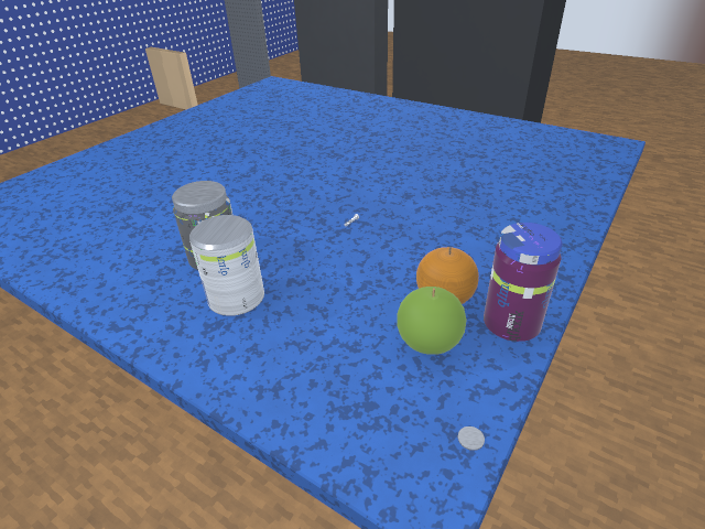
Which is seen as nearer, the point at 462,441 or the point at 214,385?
the point at 462,441

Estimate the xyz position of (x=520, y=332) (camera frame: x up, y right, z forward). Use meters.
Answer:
(-0.077, 0.191, 0.546)

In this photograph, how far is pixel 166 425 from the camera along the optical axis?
1297 millimetres

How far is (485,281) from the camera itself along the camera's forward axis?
25.66 inches

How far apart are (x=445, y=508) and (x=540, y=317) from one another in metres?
0.236

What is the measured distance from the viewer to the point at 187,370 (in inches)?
21.39

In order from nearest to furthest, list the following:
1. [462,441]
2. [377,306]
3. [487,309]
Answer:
[462,441]
[487,309]
[377,306]

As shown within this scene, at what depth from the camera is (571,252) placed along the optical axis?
0.697 meters

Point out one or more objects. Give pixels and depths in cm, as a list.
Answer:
- coin (470, 438): 46.2 cm
- jar (522, 280): 50.3 cm
- can (228, 263): 56.1 cm

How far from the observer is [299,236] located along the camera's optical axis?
2.478 ft

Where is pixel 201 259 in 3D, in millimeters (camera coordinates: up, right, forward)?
(6, -177, 562)

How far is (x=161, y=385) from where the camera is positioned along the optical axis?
0.533 m

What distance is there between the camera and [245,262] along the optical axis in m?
0.574

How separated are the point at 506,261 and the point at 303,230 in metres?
0.358

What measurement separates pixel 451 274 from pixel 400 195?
0.312m

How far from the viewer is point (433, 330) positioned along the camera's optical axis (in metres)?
0.507

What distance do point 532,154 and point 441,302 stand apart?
1.907 ft

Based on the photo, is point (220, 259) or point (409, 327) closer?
point (409, 327)
